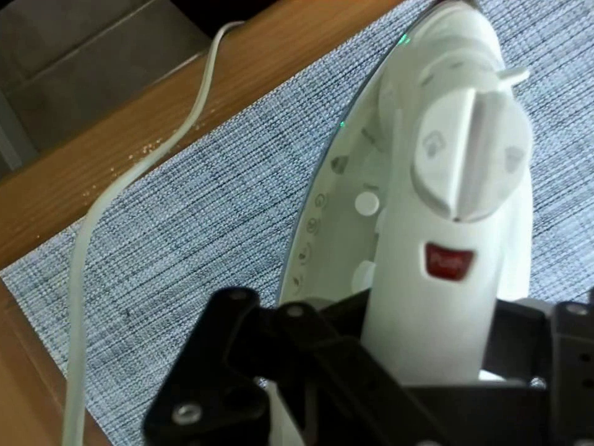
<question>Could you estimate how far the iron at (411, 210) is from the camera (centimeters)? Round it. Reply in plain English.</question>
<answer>From where the picture was taken, the iron at (411, 210) is about 12 centimeters away.</answer>
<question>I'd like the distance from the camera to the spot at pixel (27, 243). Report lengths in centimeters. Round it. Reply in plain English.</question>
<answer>Looking through the camera, the spot at pixel (27, 243) is about 35 centimeters away.</answer>
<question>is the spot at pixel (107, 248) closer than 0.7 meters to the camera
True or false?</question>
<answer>true</answer>
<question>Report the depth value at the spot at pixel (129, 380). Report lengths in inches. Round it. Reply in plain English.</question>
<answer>The distance between the lens and the spot at pixel (129, 380) is 14 inches.</answer>
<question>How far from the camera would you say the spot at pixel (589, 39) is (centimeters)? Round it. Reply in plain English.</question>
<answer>The distance between the lens and the spot at pixel (589, 39) is 26 centimeters.</answer>
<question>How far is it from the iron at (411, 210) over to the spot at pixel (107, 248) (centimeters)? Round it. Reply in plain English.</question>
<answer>distance from the iron at (411, 210) to the spot at pixel (107, 248) is roughly 27 centimeters</answer>
